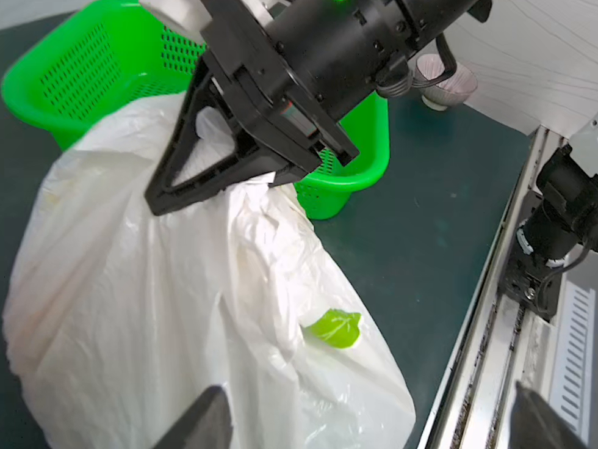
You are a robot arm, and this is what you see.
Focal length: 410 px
Given the spot at pixel (x=125, y=33) and the spot at pixel (x=142, y=429), the farther one from the lens is the spot at pixel (x=125, y=33).
In camera coordinates, the spot at pixel (x=174, y=369) has a depth of 205 millimetres.
From where the picture was taken, the spot at pixel (x=361, y=340) is about 193 millimetres away.
The camera sees the spot at pixel (x=13, y=299) at a depth of 236 millimetres.
Of the spot at pixel (x=531, y=19) and the spot at pixel (x=561, y=257), the one sitting further away is the spot at pixel (x=531, y=19).
Measured in 3D, the distance from the spot at pixel (x=125, y=33) to the spot at pixel (x=142, y=429) is 477 millimetres.
